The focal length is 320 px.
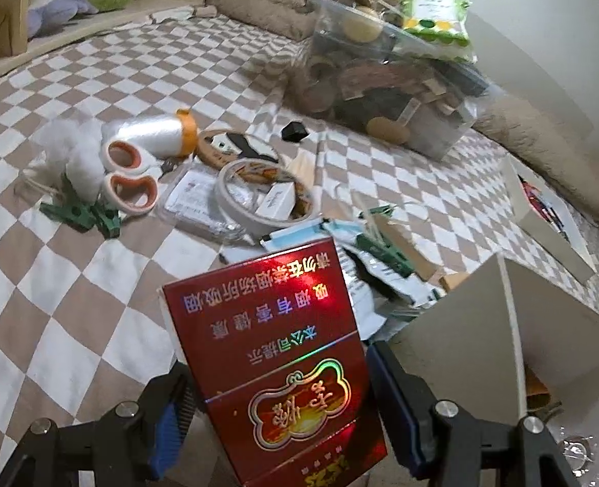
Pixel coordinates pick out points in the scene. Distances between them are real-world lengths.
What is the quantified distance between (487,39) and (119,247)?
1438mm

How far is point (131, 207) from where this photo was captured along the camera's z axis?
20.5 cm

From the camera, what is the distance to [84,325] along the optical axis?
145 mm

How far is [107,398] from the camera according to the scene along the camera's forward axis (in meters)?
0.126

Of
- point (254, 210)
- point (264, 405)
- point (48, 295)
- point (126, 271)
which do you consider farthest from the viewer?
point (254, 210)

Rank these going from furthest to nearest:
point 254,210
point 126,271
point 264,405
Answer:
1. point 254,210
2. point 126,271
3. point 264,405

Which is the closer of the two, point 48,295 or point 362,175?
point 48,295

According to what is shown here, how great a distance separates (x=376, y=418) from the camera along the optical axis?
0.098m

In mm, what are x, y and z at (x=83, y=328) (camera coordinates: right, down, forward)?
(-123, 47, 144)

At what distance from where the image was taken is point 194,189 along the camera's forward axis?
0.835 ft

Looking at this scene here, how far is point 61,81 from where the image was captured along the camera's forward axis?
0.294 metres

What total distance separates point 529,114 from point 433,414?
48.09 inches

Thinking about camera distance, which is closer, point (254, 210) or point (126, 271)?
point (126, 271)

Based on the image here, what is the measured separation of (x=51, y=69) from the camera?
30.4 centimetres

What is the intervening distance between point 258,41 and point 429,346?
786 mm

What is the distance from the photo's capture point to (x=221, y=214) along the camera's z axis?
0.245 m

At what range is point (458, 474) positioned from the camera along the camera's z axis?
0.152 ft

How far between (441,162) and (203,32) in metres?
0.605

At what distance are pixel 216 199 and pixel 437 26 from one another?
42.4 cm

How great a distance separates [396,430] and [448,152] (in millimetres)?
664

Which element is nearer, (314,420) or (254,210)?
(314,420)

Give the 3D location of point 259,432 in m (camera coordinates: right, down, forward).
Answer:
(-0.011, 0.053, 0.076)

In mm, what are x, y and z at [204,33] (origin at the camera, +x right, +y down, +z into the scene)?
(-211, -493, 587)
